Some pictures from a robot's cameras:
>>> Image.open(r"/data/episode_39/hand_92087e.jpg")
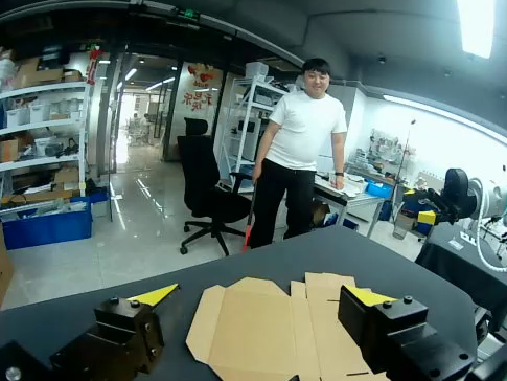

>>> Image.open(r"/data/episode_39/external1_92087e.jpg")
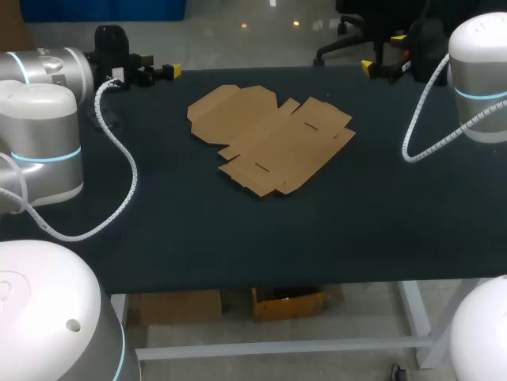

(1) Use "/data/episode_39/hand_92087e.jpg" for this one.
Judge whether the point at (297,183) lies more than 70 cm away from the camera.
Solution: Yes.
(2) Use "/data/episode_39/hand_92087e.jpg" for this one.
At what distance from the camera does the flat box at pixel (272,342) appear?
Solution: 30.5 cm.
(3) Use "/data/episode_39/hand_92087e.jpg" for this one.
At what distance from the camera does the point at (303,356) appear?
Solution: 28.0 cm.
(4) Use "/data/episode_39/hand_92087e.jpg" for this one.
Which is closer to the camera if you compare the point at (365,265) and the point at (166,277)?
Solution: The point at (166,277).
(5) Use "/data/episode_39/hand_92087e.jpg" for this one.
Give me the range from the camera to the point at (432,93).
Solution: 286.8 cm.
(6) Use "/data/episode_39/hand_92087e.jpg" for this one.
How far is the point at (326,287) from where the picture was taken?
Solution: 47.5 cm.
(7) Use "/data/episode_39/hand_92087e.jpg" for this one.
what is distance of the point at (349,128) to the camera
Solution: 422.0 cm.
